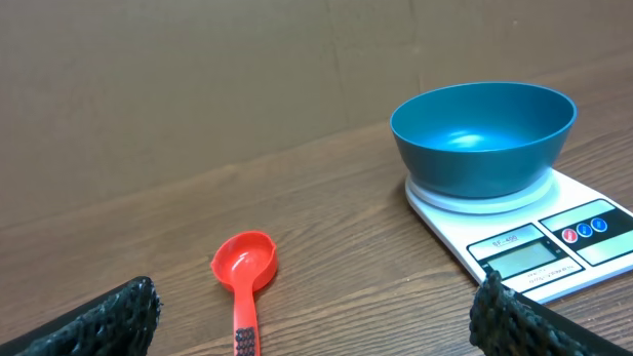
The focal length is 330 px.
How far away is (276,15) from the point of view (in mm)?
521

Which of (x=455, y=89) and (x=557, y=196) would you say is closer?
(x=557, y=196)

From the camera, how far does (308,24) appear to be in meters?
0.535

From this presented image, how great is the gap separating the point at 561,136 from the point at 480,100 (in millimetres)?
137

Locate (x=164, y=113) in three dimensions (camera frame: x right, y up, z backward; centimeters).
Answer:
(-25.0, 10.6, -55.1)

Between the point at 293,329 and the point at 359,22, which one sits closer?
the point at 293,329

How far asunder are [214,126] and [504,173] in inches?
17.92

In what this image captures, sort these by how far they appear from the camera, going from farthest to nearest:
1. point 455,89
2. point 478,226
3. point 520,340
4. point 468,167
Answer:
point 455,89 > point 478,226 > point 468,167 > point 520,340

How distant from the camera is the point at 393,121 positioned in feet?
1.157

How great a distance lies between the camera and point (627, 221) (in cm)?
27.6

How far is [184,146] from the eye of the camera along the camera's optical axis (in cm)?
58.0

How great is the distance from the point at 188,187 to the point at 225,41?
0.245 m

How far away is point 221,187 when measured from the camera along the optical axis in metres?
0.539

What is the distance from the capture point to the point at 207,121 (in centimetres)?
57.0

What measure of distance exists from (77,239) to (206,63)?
33.2cm

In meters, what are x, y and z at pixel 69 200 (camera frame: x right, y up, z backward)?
(-0.431, -0.039, -0.582)

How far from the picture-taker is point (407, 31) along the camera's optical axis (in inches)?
22.45

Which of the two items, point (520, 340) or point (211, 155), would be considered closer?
point (520, 340)

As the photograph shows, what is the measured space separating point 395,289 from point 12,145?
0.615 meters

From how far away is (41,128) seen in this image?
0.525 metres

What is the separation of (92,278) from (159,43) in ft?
1.124

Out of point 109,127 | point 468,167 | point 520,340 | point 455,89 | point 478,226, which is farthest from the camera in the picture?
point 109,127

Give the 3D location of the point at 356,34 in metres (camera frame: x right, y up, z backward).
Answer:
(0.067, 0.241, -0.556)
